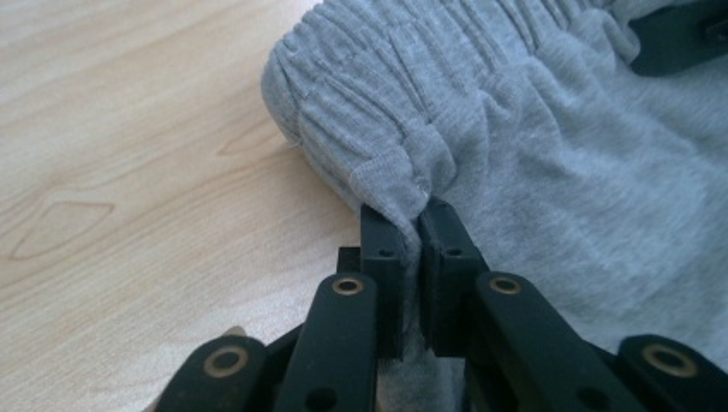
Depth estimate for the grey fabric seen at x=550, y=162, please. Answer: approx. 10.9 centimeters
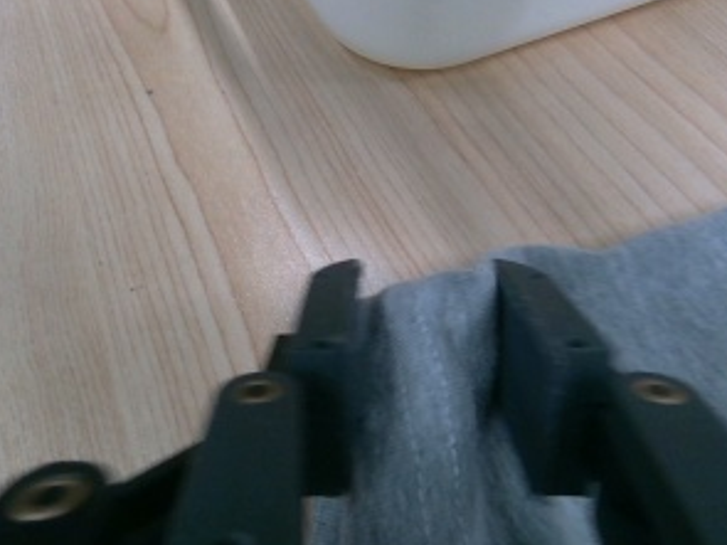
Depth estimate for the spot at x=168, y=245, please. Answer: approx. 13.2 centimeters
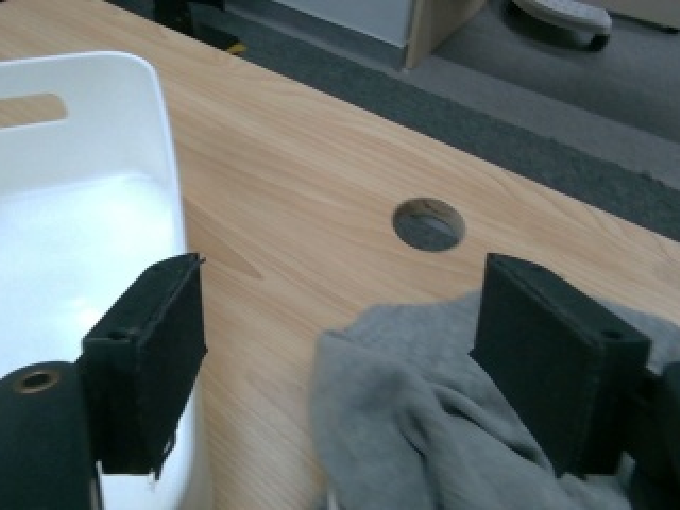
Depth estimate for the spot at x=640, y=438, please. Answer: approx. 6.9 centimeters
